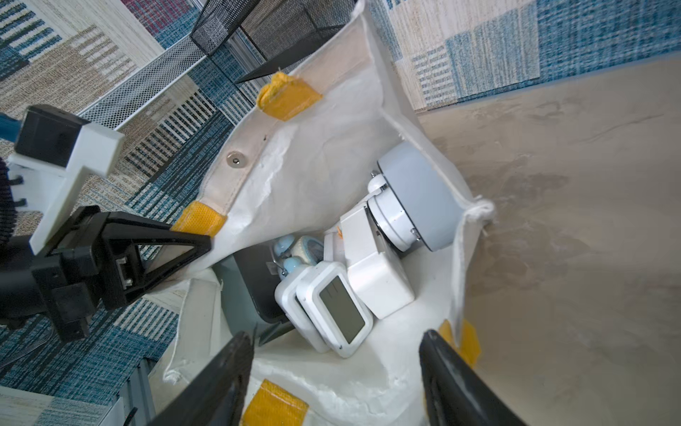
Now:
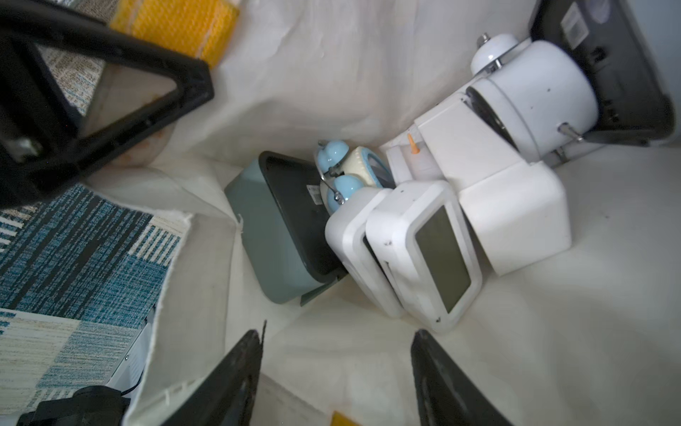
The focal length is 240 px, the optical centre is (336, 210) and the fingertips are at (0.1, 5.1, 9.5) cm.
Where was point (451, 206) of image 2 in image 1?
[342, 276]
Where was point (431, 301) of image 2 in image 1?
[334, 335]
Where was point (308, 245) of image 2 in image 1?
[261, 301]
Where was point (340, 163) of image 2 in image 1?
[288, 249]
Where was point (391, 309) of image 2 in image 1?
[316, 342]
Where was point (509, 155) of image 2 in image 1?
[373, 247]
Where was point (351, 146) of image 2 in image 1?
[297, 236]
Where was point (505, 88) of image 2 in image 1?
[381, 207]
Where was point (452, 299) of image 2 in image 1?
[352, 334]
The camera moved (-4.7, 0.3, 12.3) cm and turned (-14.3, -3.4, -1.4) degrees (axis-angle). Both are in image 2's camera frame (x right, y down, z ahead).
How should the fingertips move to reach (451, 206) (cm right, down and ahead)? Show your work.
In image 1: (342, 276)
Lens distortion: small
Corrected for the turn = (342, 276) rotated by (14.3, 3.4, 1.4) degrees = (355, 215)
Disparity in x = 355 - 451 = -96 px
Pixels from centre = 355 - 336 = 19 px
Depth = (focal length * move right - pixels from centre * move ahead) / disparity = (240 * (-4.7) - 19 * 12.3) / (-96) = (-1128 - 233.7) / (-96) = -1361.7 / (-96) = 14.2 cm
Right of the camera = (x - centre x) * depth / focal length = (451 - 336) * 14.2 / 240 = 6.8 cm
Down from the camera = (y - centre y) * depth / focal length = (206 - 210) * 14.2 / 240 = -0.2 cm
From the fingertips = (right, down, depth) - fingertips = (6.8, -0.2, 14.2) - (0.1, 5.1, 9.5) = (6.7, -5.3, 4.7) cm
Is that point where the fingertips would close? no
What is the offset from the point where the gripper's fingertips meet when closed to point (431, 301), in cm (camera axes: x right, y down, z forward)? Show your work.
In image 1: (334, 335)
Lens distortion: small
Corrected for the turn = (334, 335) rotated by (14.3, 3.4, 1.4) degrees = (346, 267)
Disparity in x = 346 - 431 = -85 px
Pixels from centre = 346 - 336 = 10 px
Depth = (focal length * move right - pixels from centre * move ahead) / disparity = (240 * (-4.7) - 10 * 12.3) / (-85) = (-1128 - 123) / (-85) = -1251 / (-85) = 14.7 cm
Right of the camera ≈ 5.8 cm
Down from the camera ≈ 5.2 cm
From the fingertips = (right, down, depth) - fingertips = (5.8, 5.2, 14.7) - (0.1, 5.1, 9.5) = (5.7, 0.1, 5.2) cm
Is that point where the fingertips would close? no
